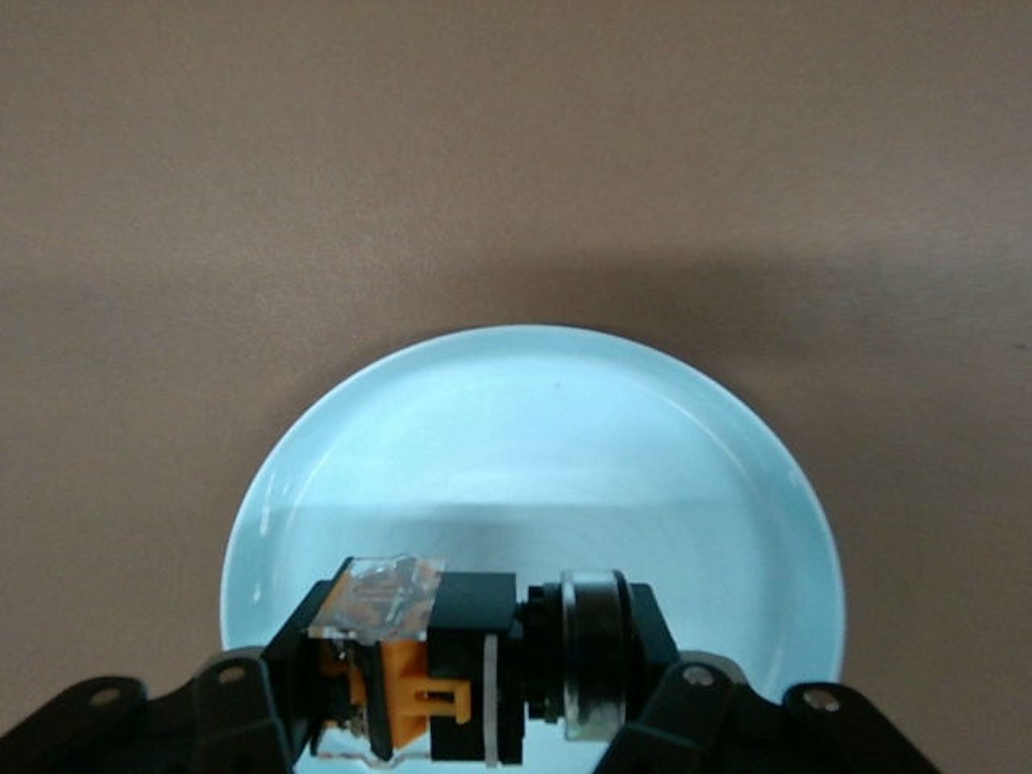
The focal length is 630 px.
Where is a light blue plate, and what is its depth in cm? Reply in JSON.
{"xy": [539, 452], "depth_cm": 18.9}
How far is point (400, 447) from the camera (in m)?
0.19
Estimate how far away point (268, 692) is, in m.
0.11
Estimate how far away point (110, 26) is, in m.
0.18
